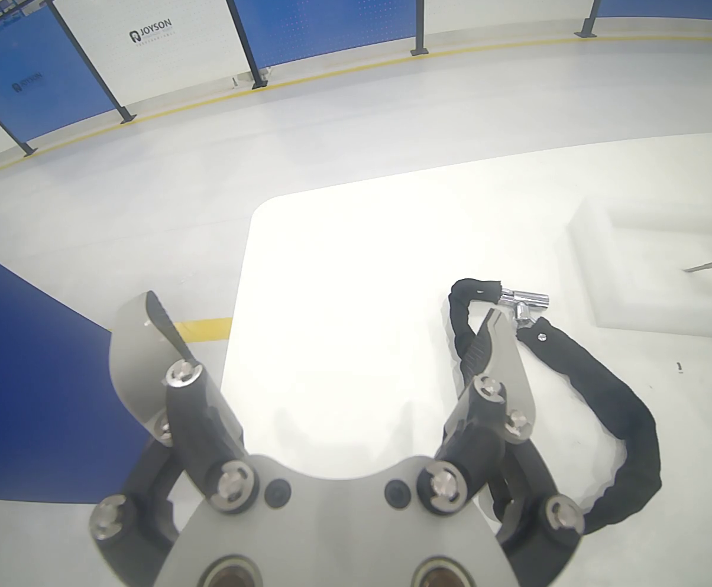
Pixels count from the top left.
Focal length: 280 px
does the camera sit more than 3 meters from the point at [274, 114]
No
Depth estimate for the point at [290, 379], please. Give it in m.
0.310
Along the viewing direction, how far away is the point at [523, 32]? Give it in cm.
236.2
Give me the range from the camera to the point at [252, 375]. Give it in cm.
31.9
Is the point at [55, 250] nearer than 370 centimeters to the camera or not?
Yes
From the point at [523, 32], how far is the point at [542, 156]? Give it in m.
3.020
